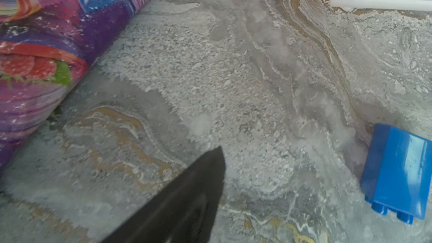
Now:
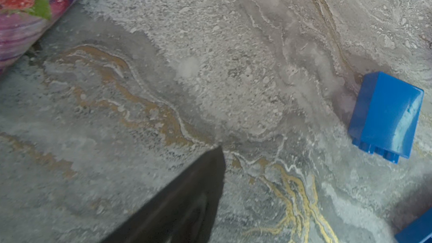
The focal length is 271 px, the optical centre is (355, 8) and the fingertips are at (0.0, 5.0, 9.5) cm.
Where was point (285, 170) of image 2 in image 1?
[297, 230]
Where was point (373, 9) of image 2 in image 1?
[382, 53]
